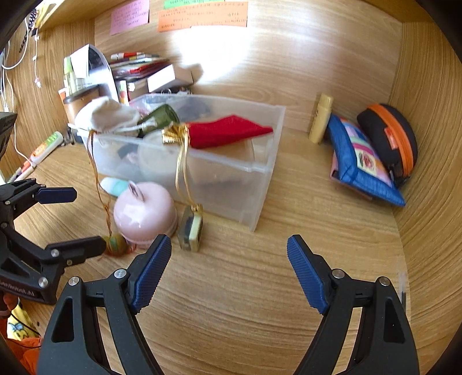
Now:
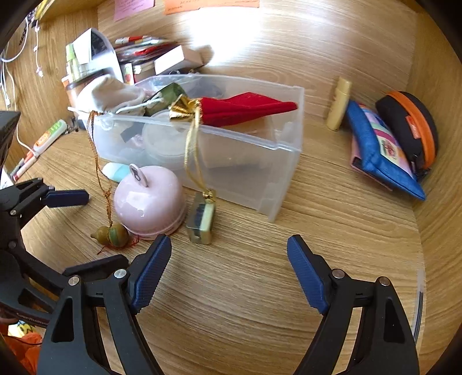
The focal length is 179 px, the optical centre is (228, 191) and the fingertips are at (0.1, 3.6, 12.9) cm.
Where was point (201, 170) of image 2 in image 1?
[190, 187]
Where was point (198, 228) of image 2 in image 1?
[188, 237]
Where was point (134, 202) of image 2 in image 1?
[131, 215]
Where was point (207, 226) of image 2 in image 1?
[196, 235]
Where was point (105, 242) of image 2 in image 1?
[105, 250]
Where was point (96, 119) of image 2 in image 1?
[95, 137]
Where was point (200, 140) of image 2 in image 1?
[189, 161]
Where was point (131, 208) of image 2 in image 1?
[129, 219]
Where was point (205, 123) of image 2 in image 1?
[193, 146]
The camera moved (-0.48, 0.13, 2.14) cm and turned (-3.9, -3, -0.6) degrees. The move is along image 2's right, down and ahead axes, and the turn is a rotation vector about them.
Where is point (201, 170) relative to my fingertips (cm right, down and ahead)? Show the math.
In image 1: (190, 187)
Lens distortion: small
With the camera's turn undone = (190, 187) rotated by (3.9, 3, 0.6) degrees = (200, 175)
Shift in y = 175 - 170 = 5 px, too small to triangulate
Depth ≈ 14.3 cm
Right of the camera = (x - centre x) · depth / focal length = (201 - 228) · 14.3 / 179 = -2.2 cm
Down from the camera = (y - centre y) · depth / focal length = (170 - 191) · 14.3 / 179 = -1.7 cm
Offset = (right, down, depth) - fingertips = (-2.2, -1.7, 14.3) - (0.1, 3.6, 12.9) = (-2.3, -5.3, 1.4) cm
Would closing now pinch that exact spot? no
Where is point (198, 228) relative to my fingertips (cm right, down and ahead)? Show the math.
In image 1: (188, 237)
Lens distortion: small
With the camera's turn undone = (188, 237) rotated by (3.9, 3, 0.6) degrees = (198, 223)
Shift in y = 223 - 228 = -5 px, too small to triangulate
Depth ≈ 12.1 cm
Right of the camera = (x - centre x) · depth / focal length = (198 - 228) · 12.1 / 179 = -2.0 cm
Down from the camera = (y - centre y) · depth / focal length = (228 - 191) · 12.1 / 179 = 2.5 cm
Offset = (right, down, depth) - fingertips = (-2.0, 2.5, 12.1) - (0.1, 3.6, 12.9) = (-2.1, -1.1, -0.8) cm
Would closing now pinch that exact spot? maybe
